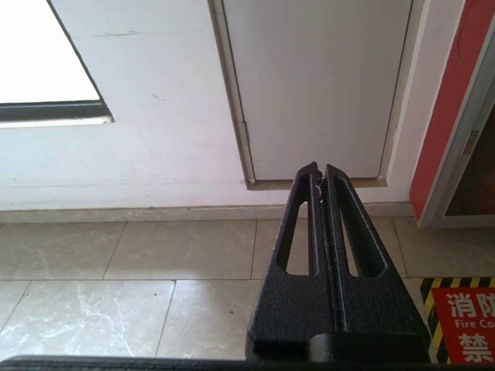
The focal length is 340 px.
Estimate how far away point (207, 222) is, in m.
1.47
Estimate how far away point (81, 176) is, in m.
1.33
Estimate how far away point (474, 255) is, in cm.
130.3
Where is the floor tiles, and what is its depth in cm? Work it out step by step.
Position in the image: (115, 288)
Edge pixels: (3, 326), (167, 312)
Size in pixels = sqrt((167 - 3)**2 + (326 - 312)**2) = 165 px
True size ~ 60.6 cm
Depth = focal length * true size / size in pixels = 340 * 60.6 / 165 = 124.9 cm
